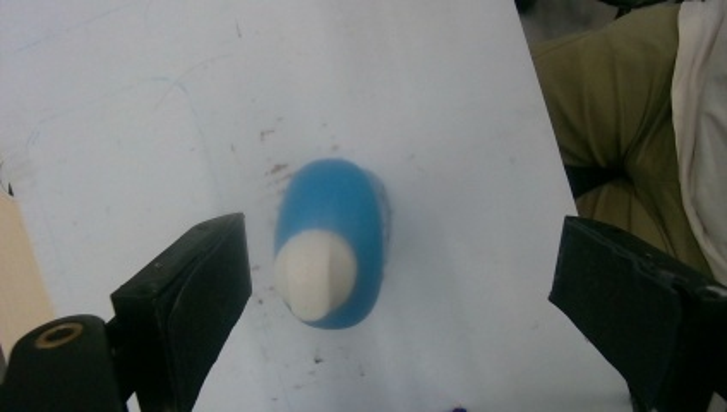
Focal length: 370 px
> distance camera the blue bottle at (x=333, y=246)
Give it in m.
0.148
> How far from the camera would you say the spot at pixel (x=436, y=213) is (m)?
0.331
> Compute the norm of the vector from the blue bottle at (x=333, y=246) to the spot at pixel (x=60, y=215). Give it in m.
0.360
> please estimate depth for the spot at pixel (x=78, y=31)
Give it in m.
0.353
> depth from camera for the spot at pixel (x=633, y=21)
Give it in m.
0.415
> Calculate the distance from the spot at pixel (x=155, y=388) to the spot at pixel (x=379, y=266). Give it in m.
0.122
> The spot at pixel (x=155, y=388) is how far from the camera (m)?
0.065
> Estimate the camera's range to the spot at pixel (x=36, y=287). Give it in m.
0.375
